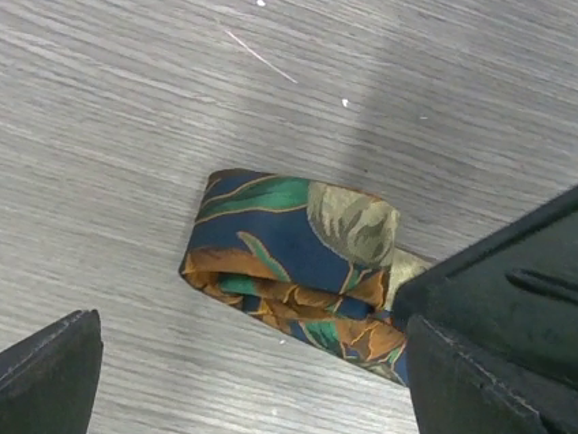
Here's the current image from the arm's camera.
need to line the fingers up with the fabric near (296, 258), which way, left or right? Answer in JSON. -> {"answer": "right"}
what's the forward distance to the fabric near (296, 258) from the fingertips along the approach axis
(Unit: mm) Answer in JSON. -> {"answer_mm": 48}
